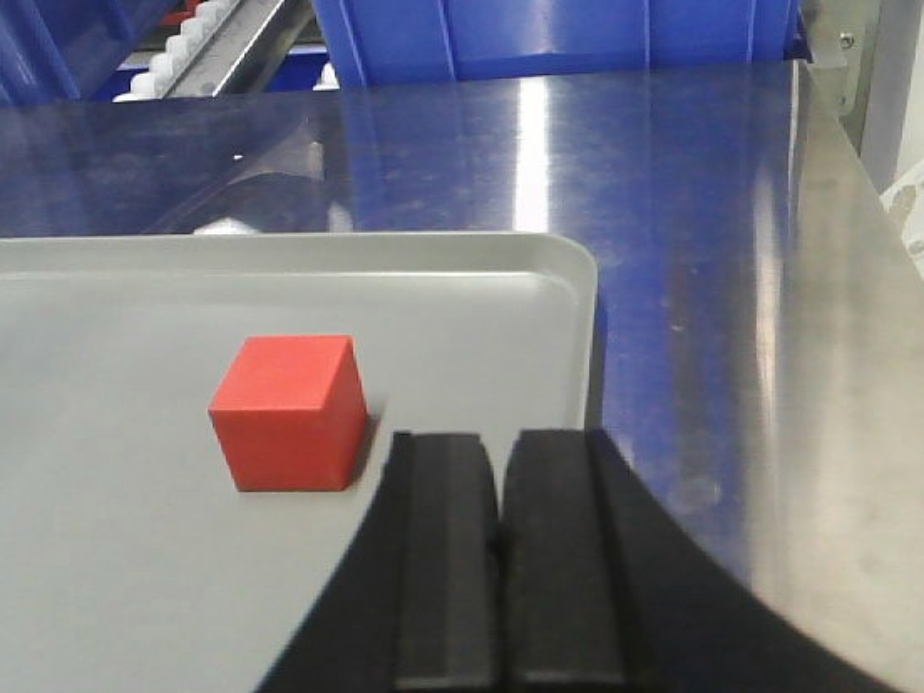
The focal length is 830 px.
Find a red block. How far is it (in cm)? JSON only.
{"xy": [288, 415], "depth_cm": 24.6}
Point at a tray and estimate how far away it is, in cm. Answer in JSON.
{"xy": [121, 568], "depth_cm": 24.6}
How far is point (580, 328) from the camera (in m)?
0.316
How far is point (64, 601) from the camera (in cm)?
23.9
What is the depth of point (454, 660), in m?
0.069
